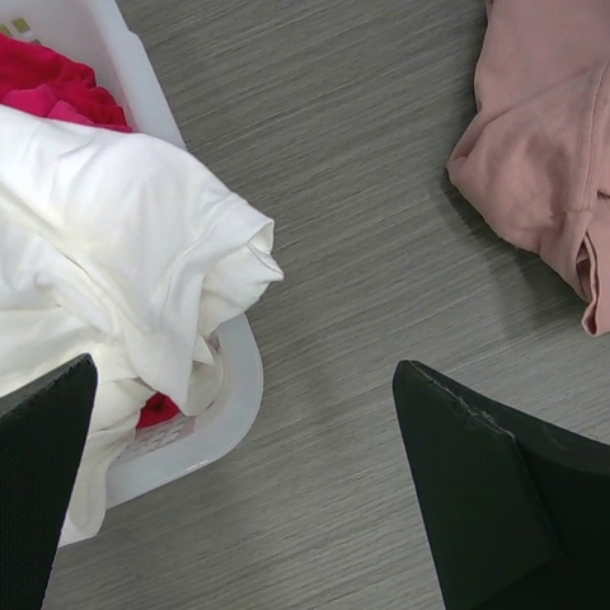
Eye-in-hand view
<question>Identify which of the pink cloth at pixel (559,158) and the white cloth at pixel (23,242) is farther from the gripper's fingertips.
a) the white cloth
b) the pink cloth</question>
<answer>b</answer>
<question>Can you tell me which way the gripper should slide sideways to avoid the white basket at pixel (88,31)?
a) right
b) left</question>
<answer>a</answer>
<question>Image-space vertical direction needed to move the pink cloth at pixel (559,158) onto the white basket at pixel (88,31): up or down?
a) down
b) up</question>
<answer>b</answer>
